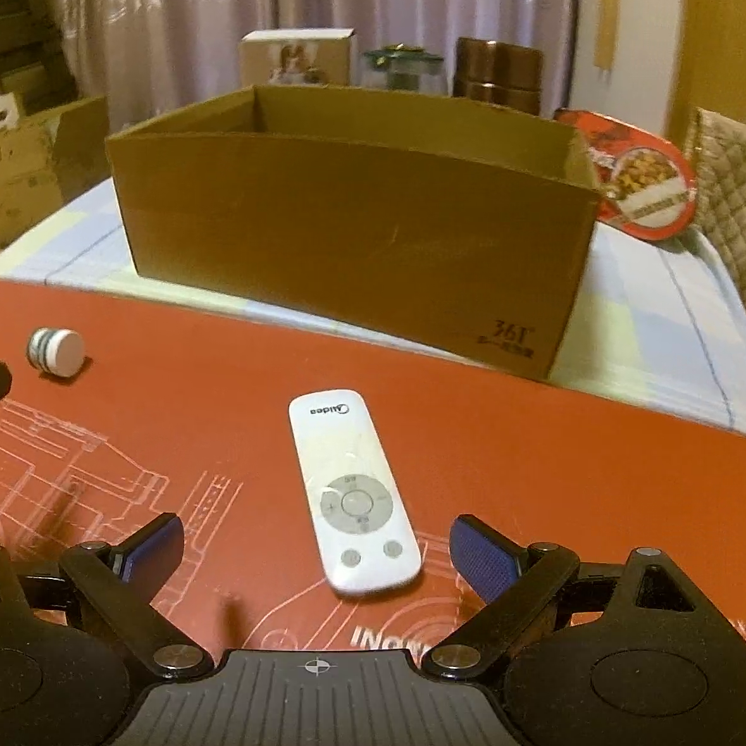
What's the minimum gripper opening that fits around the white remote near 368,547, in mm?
About 40mm.
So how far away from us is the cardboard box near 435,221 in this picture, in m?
About 0.238m.
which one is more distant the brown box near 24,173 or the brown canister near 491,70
The brown box.
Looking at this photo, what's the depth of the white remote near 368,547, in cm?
About 19.1cm.
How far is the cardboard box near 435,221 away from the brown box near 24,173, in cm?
About 119.9cm.
